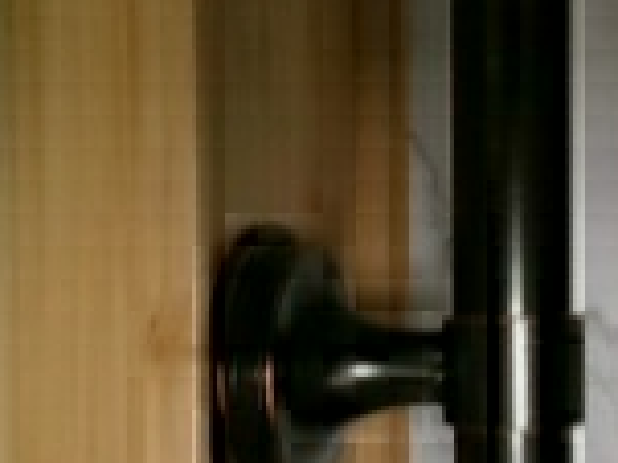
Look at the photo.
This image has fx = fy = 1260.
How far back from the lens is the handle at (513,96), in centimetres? Depth: 21.5 cm.
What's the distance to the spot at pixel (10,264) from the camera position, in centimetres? Estimated at 19.7 cm.
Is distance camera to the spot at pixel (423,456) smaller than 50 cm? Yes
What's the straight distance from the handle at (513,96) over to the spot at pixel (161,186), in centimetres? About 6.4 cm, straight-line.
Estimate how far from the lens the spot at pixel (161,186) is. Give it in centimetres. The spot at pixel (161,186) sits about 18.9 cm away.
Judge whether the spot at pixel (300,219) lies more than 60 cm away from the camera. No
